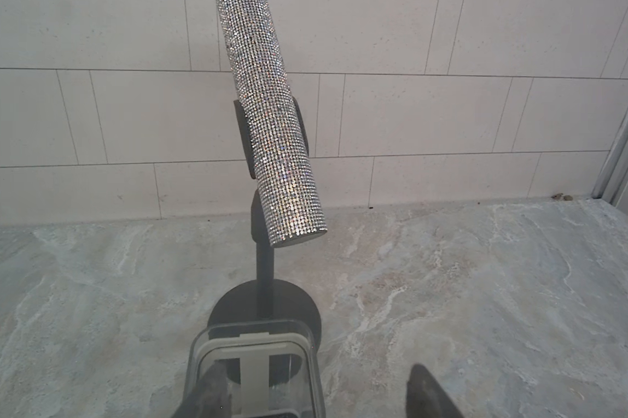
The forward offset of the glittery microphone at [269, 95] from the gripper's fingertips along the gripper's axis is 174 mm.
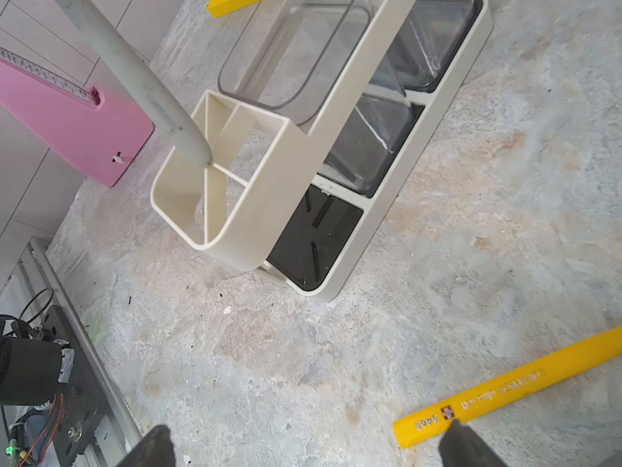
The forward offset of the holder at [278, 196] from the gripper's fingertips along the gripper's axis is 106 mm.
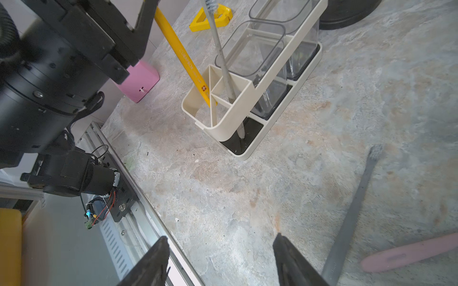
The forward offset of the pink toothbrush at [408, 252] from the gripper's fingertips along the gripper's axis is 45 mm.
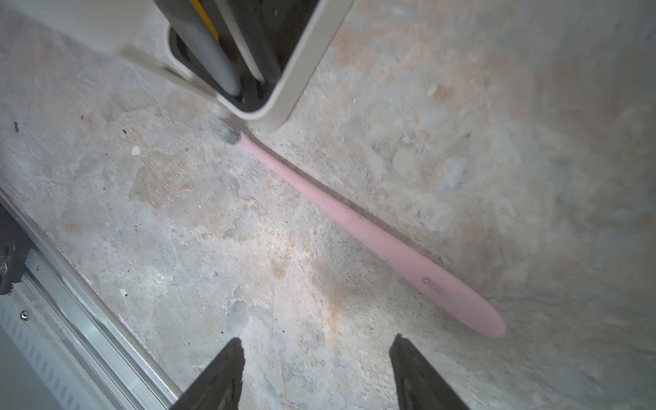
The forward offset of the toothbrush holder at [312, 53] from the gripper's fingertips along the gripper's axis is 79 mm.
